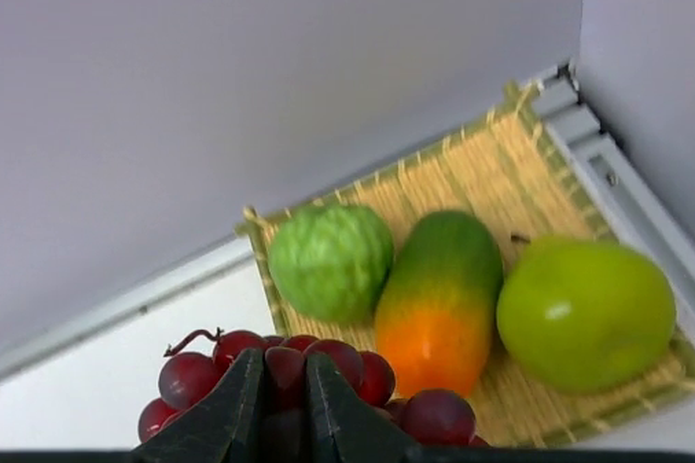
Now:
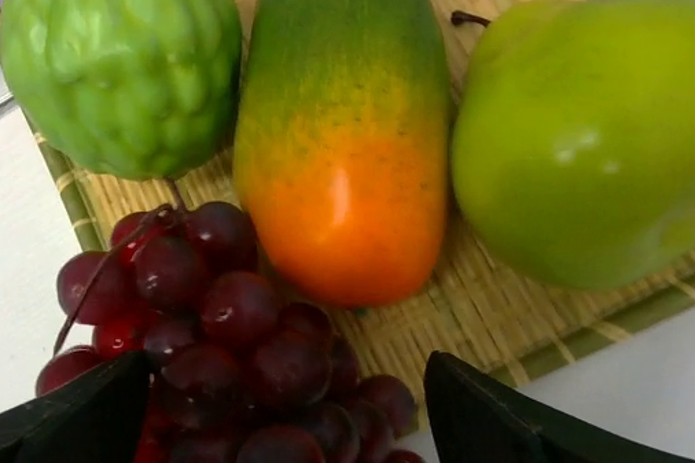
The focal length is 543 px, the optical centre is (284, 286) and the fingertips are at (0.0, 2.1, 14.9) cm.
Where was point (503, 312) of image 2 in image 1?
[533, 408]
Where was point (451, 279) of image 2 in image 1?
[502, 385]
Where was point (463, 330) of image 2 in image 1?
[507, 416]
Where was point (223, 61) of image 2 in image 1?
[382, 268]
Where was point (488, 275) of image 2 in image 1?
[525, 385]
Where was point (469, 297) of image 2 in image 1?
[512, 397]
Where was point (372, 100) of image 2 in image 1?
[440, 298]
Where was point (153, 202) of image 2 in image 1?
[327, 333]
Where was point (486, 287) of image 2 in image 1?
[524, 392]
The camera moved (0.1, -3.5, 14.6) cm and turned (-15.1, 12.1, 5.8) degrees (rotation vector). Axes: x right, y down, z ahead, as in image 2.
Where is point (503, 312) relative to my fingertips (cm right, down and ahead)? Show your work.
In image 1: (533, 408)
Lens distortion: small
With the camera's turn undone = (533, 408) rotated by (15.1, -12.1, -5.8) degrees = (404, 241)
Parallax in x = 404 − 503 = -99 px
Pixels from centre = 404 − 284 = 120 px
Depth = (focal length × move right − pixels from centre × move ahead) ÷ parallax = (543 × 0.1 − 120 × 14.6) ÷ (-99) = (54.3 − 1752) ÷ (-99) = -1697.7 ÷ (-99) = 17.1 cm
Right of the camera = (x − centre x) × depth ÷ focal length = (503 − 284) × 17.1 ÷ 543 = 6.9 cm
Down from the camera = (y − centre y) × depth ÷ focal length = (312 − 286) × 17.1 ÷ 543 = 0.8 cm
From the fingertips = (right, down, depth) − fingertips = (6.9, 0.8, 17.1) − (0.0, 2.1, 14.9) = (6.9, -1.3, 2.2) cm
Is that point where the fingertips would close? no
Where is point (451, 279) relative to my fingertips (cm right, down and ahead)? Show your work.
In image 1: (502, 385)
Lens distortion: small
With the camera's turn undone = (502, 385) rotated by (15.1, -12.1, -5.8) degrees = (377, 223)
Parallax in x = 377 − 451 = -74 px
Pixels from centre = 377 − 284 = 93 px
Depth = (focal length × move right − pixels from centre × move ahead) ÷ parallax = (543 × 0.1 − 93 × 14.6) ÷ (-74) = (54.3 − 1357.8) ÷ (-74) = -1303.5 ÷ (-74) = 17.6 cm
Right of the camera = (x − centre x) × depth ÷ focal length = (451 − 284) × 17.6 ÷ 543 = 5.4 cm
Down from the camera = (y − centre y) × depth ÷ focal length = (279 − 286) × 17.6 ÷ 543 = -0.2 cm
From the fingertips = (right, down, depth) − fingertips = (5.4, -0.2, 17.6) − (0.0, 2.1, 14.9) = (5.4, -2.3, 2.7) cm
Is that point where the fingertips would close? no
